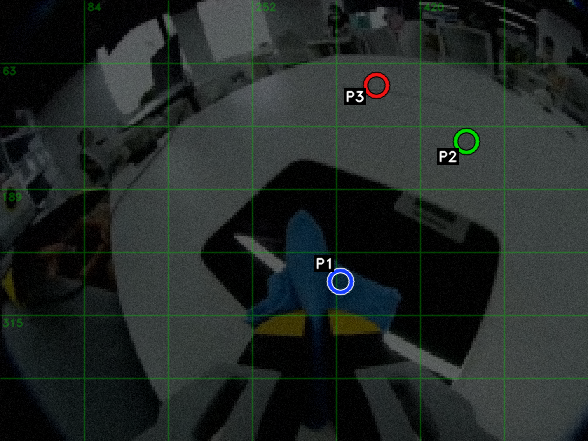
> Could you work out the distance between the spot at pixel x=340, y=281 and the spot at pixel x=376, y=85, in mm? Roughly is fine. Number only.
480
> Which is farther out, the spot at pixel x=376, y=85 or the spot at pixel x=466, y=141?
spot at pixel x=376, y=85
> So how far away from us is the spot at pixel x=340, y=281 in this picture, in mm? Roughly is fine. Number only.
118
